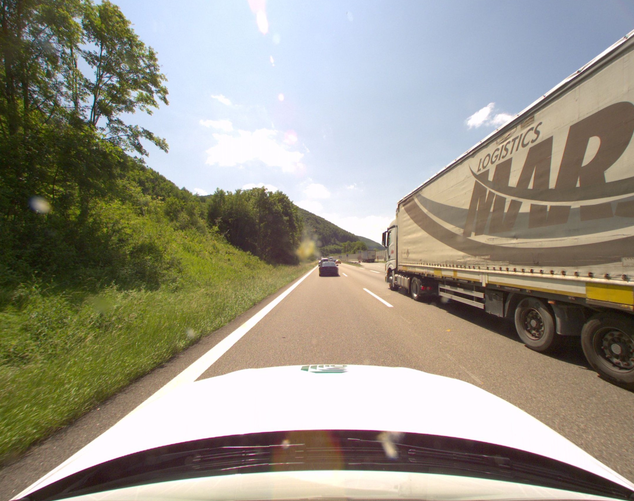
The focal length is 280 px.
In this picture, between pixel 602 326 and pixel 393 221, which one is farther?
pixel 393 221

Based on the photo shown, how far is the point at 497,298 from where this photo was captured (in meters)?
5.59

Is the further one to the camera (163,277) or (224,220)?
(224,220)

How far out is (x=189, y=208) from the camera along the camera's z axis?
130ft

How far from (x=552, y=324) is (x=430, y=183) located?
5631mm

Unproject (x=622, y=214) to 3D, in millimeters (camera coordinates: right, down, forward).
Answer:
(3462, -394, 3195)

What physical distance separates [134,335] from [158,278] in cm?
831

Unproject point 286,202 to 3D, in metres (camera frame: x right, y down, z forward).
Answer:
(-5.76, -8.93, 53.89)

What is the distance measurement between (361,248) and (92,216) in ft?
179

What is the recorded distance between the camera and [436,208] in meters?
8.44

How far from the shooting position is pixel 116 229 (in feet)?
39.8

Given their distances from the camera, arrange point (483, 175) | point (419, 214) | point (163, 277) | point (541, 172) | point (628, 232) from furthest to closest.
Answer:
1. point (163, 277)
2. point (419, 214)
3. point (483, 175)
4. point (541, 172)
5. point (628, 232)

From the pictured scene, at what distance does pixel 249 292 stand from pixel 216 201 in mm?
40433

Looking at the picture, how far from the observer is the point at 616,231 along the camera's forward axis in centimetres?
326

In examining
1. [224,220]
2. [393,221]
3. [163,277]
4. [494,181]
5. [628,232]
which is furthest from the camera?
[224,220]

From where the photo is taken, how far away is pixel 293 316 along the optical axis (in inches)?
300

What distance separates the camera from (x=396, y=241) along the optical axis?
512 inches

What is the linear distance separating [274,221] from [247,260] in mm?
15608

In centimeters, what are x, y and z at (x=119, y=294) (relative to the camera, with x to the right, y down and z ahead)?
(-553, 122, 798)

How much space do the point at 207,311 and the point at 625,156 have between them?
7505mm

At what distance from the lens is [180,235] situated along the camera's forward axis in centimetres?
3104

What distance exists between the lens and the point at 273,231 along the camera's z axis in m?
47.0

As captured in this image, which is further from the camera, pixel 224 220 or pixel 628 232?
pixel 224 220
